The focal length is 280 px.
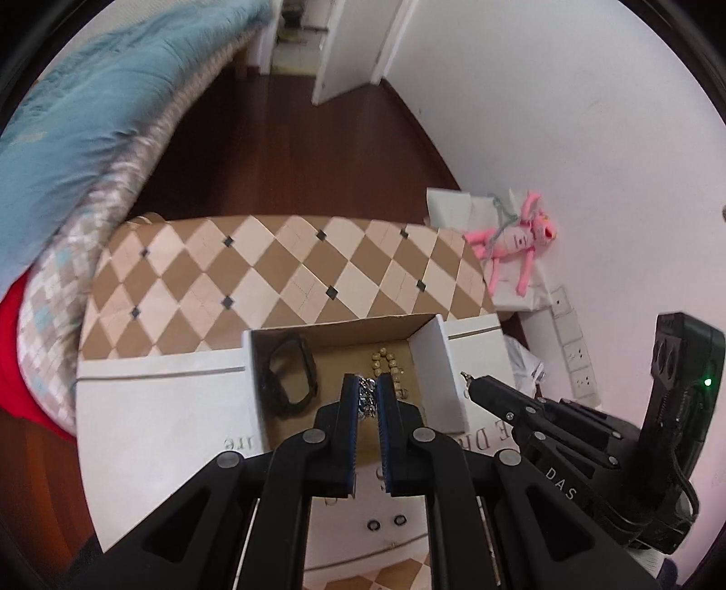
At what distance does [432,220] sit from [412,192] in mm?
403

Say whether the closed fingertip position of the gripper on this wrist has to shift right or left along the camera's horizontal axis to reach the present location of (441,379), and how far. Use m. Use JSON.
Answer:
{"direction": "right", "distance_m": 0.075}

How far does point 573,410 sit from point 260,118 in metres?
1.614

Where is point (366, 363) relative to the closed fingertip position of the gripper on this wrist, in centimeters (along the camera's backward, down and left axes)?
(-16.7, 2.4, -0.1)

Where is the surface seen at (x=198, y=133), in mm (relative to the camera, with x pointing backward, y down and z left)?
(-982, -861, 820)

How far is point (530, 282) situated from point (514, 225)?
7.65 inches

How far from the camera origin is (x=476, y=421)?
30.5 cm

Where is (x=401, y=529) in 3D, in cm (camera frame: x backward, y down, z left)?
(-22.8, 23.7, -3.9)

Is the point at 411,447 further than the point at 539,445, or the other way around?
the point at 539,445

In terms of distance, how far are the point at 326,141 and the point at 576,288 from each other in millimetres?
1217

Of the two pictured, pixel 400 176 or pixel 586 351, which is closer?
pixel 586 351

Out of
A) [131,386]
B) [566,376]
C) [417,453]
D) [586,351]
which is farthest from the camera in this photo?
[566,376]

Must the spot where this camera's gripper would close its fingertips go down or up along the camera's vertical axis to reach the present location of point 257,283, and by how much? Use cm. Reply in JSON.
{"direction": "up", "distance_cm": 6.4}

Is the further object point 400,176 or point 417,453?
point 400,176

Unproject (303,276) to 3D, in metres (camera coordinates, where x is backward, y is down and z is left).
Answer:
(-0.322, -0.038, 0.073)

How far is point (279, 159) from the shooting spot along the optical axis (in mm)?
1027

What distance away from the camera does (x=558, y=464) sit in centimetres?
8.7

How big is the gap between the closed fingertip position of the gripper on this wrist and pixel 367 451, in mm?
159

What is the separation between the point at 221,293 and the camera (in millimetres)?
284

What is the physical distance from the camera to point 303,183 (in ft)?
3.295

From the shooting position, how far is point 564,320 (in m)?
0.709

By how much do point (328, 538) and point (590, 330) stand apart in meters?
0.822

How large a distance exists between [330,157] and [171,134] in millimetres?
784

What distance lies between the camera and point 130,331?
231 mm

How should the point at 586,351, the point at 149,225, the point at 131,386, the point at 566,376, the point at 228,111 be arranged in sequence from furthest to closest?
1. the point at 228,111
2. the point at 566,376
3. the point at 586,351
4. the point at 149,225
5. the point at 131,386

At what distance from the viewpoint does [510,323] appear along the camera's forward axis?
90.2 cm

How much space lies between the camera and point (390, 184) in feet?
3.765
